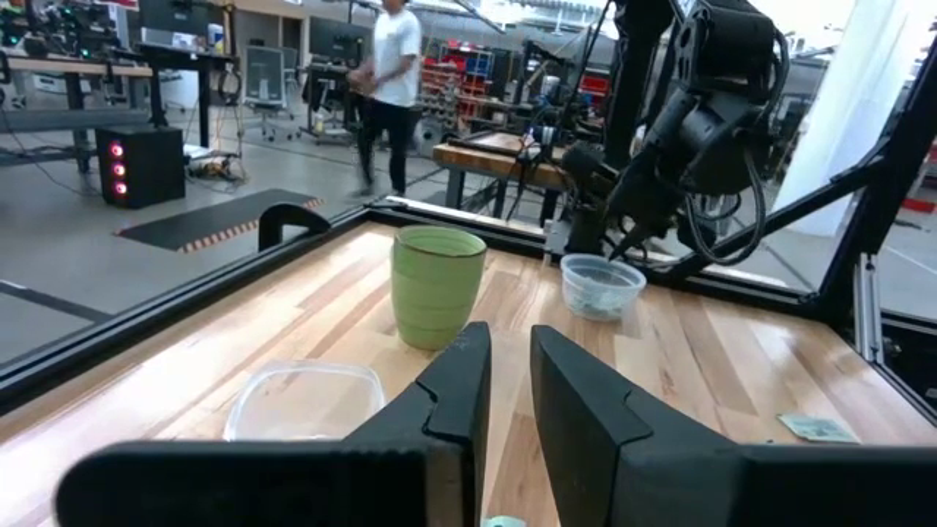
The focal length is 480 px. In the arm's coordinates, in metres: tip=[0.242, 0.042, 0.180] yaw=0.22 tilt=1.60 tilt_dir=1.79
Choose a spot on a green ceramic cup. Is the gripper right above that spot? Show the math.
Green ceramic cup: at (437, 286)
Spot straight below the gripper: below the picture
Gap right in the picture ≈ -0.029 m
Gap up in the picture ≈ 0.327 m
Picture right, in the arm's axes = (cos(yaw), sin(yaw)) = (cos(0.22), sin(0.22)) = (0.976, 0.218)
Picture up, in the arm's axes = (-sin(yaw), cos(yaw)) = (-0.218, 0.976)
Move = gap right × picture right + gap up × picture up = -0.029 × (0.976, 0.218) + 0.327 × (-0.218, 0.976) = (-0.100, 0.313) m
Goal = tip + move = (0.242, 0.042) + (-0.100, 0.313) = (0.142, 0.355) m
Length of the move = √((-0.100)² + 0.313²) = 0.329 m
Lined up (within 0.02 m)? 0.329 ≥ 0.02, so no
